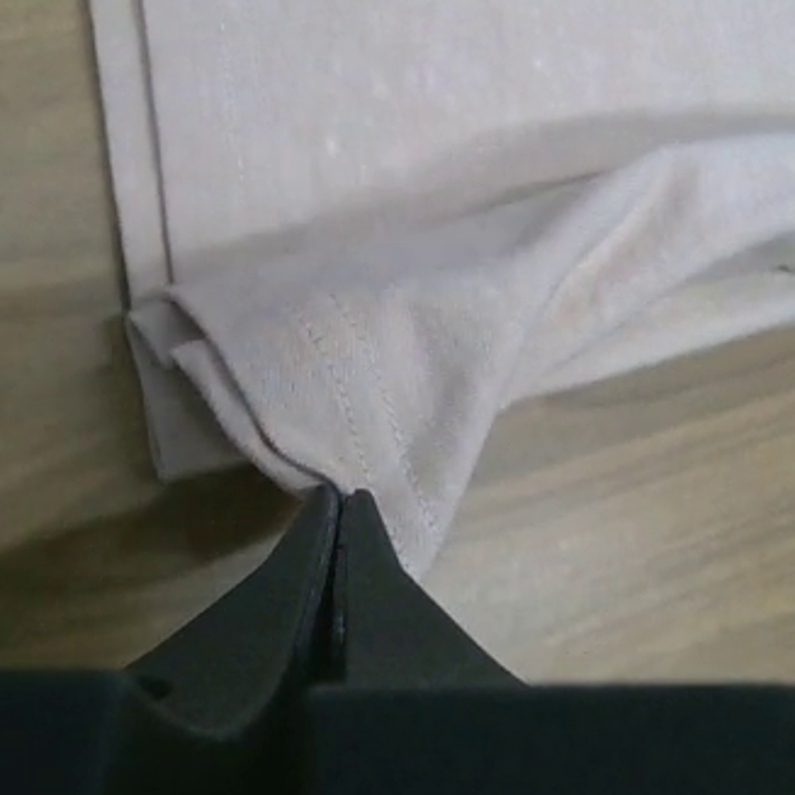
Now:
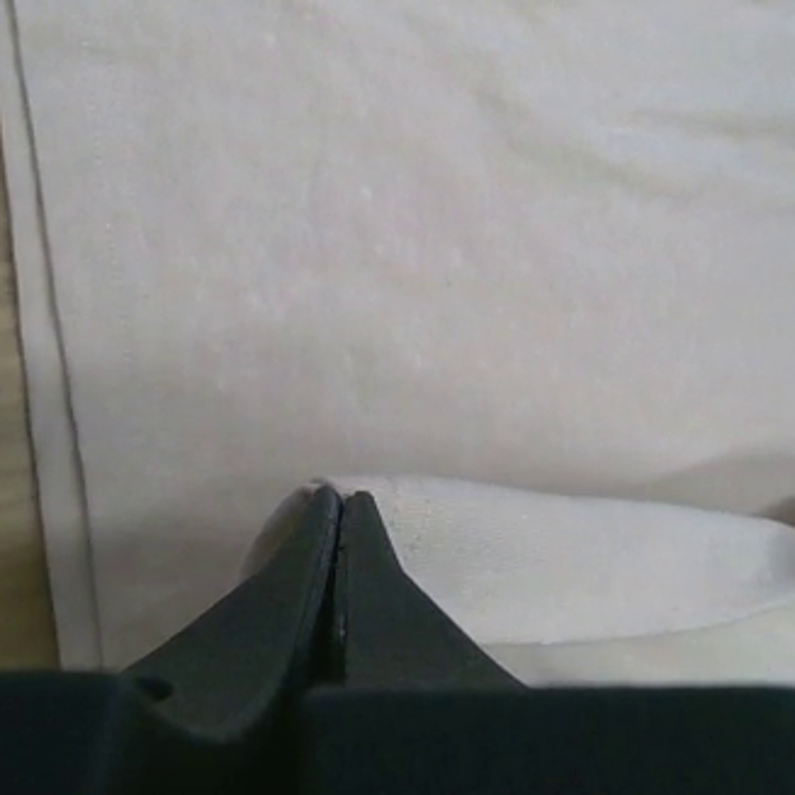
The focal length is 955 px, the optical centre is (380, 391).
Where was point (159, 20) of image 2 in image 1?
out of view
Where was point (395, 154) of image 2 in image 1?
out of view
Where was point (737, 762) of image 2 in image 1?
on the gripper
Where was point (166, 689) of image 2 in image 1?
on the gripper
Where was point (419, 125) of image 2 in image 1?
out of view
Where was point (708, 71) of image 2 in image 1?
out of view
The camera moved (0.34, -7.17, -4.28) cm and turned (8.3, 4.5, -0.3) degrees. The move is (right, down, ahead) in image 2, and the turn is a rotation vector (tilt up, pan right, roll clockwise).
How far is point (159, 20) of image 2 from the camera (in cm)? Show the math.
In image 1: out of view, so can't triangulate
Depth: about 24.1 cm
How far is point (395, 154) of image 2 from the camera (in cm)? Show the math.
In image 1: out of view, so can't triangulate
Depth: about 27.1 cm
